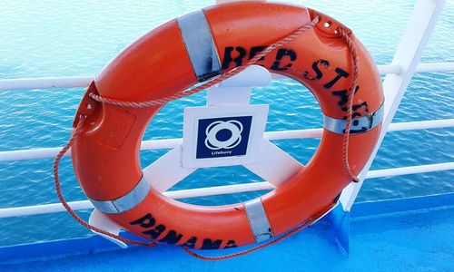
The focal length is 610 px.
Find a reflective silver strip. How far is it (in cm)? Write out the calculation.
Pixel: (200, 44)
Edges: (190, 14), (209, 77)
Apparent size = √((209 − 190)² + (77 − 14)²) = 66 px
True size ≈ 14.1 cm
Depth = focal length × true size ÷ apparent size = 610 × 14.1 ÷ 66 = 130.3 cm
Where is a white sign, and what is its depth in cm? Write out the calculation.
Pixel: (222, 135)
Edges: (182, 145), (265, 123)
Apparent size = √((265 − 182)² + (145 − 123)²) = 86 px
True size ≈ 21.2 cm
Depth = focal length × true size ÷ apparent size = 610 × 21.2 ÷ 86 = 150.4 cm
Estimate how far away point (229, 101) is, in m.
1.49
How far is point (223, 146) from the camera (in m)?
1.55
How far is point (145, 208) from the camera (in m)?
1.52
